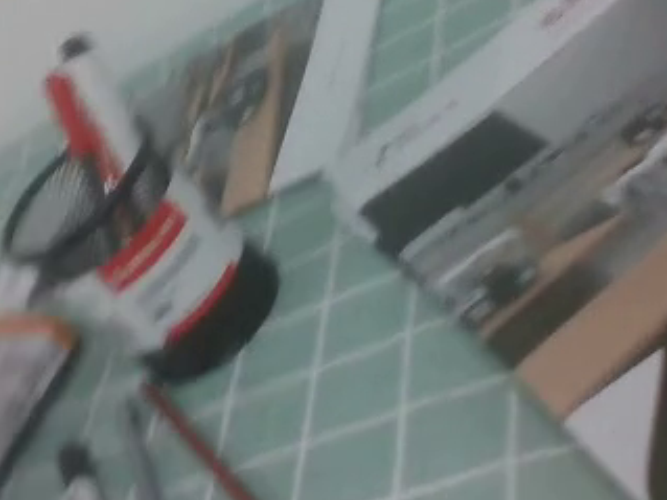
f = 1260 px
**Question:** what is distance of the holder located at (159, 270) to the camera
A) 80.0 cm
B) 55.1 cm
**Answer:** B

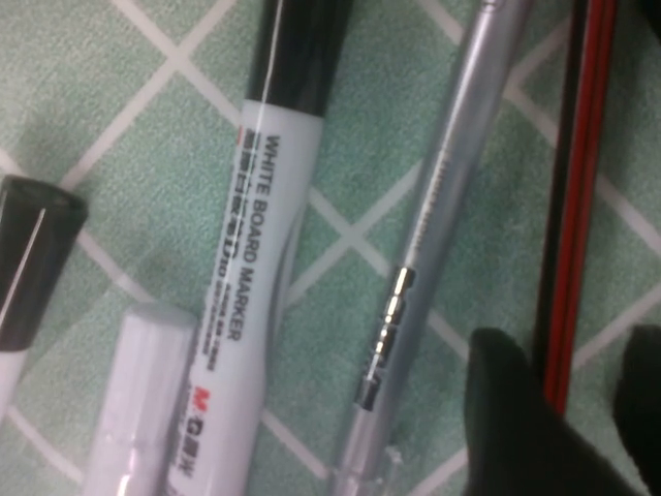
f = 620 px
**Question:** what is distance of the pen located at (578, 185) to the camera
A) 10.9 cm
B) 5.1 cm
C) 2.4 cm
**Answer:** A

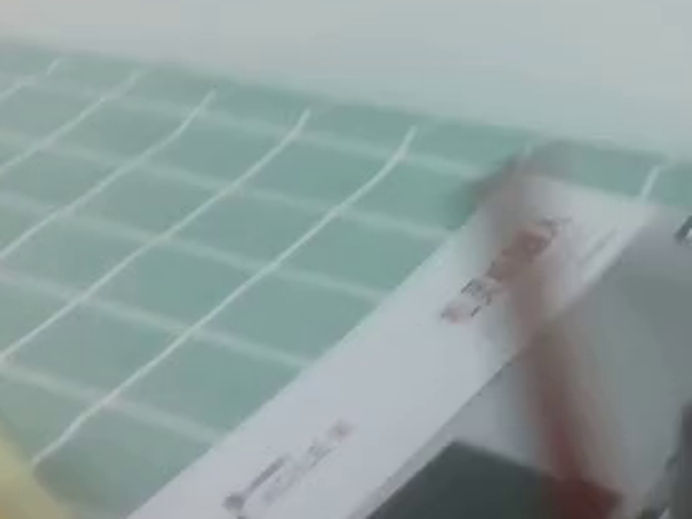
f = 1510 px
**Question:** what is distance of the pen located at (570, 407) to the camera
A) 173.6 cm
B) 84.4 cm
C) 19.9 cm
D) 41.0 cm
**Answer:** D

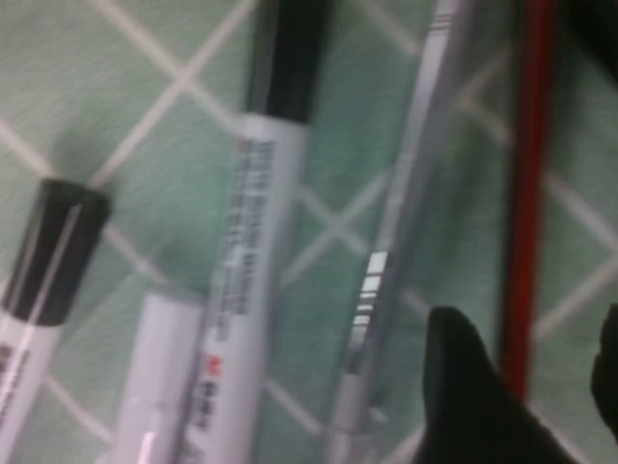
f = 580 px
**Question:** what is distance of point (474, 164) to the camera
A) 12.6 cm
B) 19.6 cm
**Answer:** A

